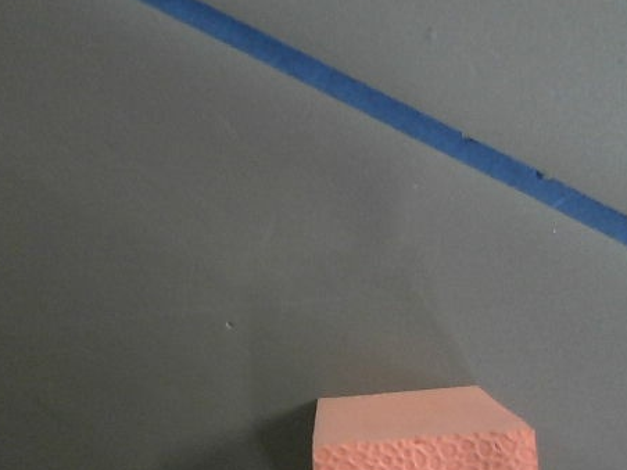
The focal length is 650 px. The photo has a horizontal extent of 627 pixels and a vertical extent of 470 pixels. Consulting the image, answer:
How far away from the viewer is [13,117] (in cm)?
24.0

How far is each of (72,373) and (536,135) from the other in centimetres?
19.0

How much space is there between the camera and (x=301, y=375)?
9.21 inches

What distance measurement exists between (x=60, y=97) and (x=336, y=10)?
106 millimetres

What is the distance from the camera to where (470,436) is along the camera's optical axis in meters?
0.172

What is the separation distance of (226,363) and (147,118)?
0.309ft

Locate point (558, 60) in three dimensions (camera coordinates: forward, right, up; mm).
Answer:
(238, 91, 65)

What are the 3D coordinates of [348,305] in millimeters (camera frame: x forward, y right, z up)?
(235, 13, -26)

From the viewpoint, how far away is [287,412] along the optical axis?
233mm

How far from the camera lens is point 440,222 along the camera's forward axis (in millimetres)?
236

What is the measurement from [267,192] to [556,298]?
11.3cm

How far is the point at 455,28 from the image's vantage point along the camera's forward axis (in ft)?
0.785

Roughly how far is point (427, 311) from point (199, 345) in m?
0.084

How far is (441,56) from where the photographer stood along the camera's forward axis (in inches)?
9.40

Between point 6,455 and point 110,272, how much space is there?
0.075 metres

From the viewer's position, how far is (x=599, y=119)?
0.776 feet

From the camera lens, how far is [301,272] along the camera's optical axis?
23.6cm

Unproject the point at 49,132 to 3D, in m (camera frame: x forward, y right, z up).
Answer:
(0.240, -0.096, 0.037)
